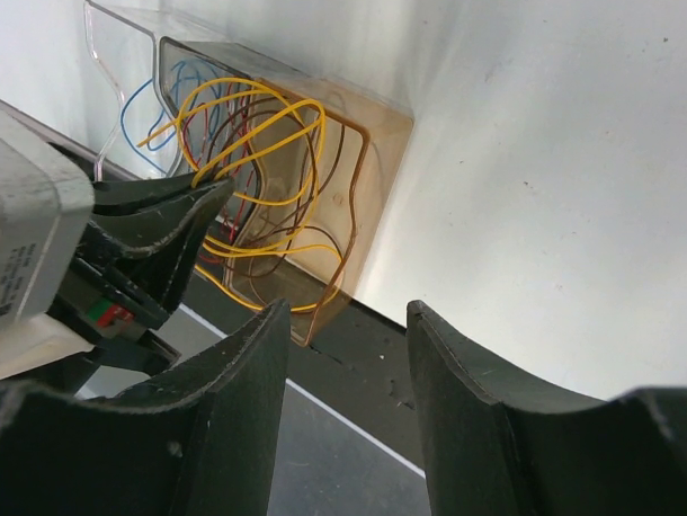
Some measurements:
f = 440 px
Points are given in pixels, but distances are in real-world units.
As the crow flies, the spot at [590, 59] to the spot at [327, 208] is seven inches.
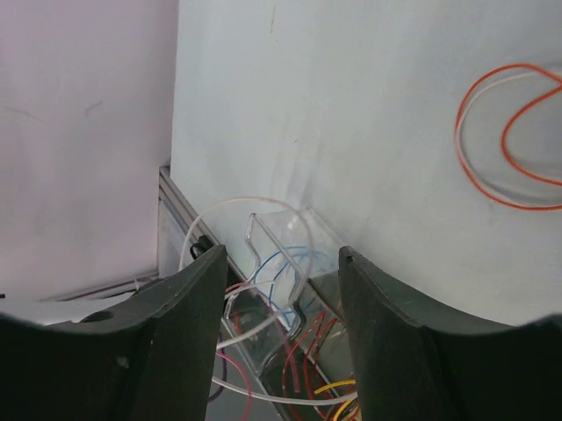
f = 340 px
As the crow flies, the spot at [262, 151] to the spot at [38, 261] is twenty-one inches.
